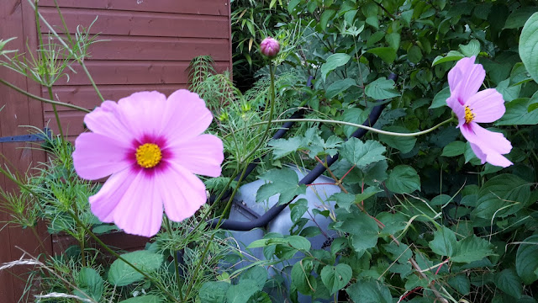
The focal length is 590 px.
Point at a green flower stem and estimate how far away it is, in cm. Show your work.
Pixel: (359, 126)
Edges: (255, 123), (453, 119)
Span in the image = sqrt((453 - 255)^2 + (123 - 119)^2) = 198 px
Real span: about 11.9 cm
Depth = focal length * real span / span in the image = 590 * 11.9 / 198 = 35.5 cm
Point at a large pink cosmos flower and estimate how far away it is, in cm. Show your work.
Pixel: (149, 158)
Edges: (93, 212), (204, 103)
Span in the image = sqrt((204 - 93)^2 + (212 - 103)^2) = 156 px
Real span: about 8.0 cm
Depth = focal length * real span / span in the image = 590 * 8.0 / 156 = 30.3 cm
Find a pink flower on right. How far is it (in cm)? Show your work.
Pixel: (477, 112)
Edges: (459, 61), (498, 166)
Span in the image = sqrt((498 - 459)^2 + (166 - 61)^2) = 112 px
Real span: about 6.9 cm
Depth = focal length * real span / span in the image = 590 * 6.9 / 112 = 36.3 cm
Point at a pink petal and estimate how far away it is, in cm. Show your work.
Pixel: (140, 207)
Edges: (135, 234), (146, 173)
Span in the image = sqrt((146 - 135)^2 + (234 - 173)^2) = 62 px
Real span: about 3.1 cm
Depth = focal length * real span / span in the image = 590 * 3.1 / 62 = 29.5 cm
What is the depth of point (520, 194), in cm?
56.0
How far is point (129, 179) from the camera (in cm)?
31.0
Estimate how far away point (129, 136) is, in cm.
30.4
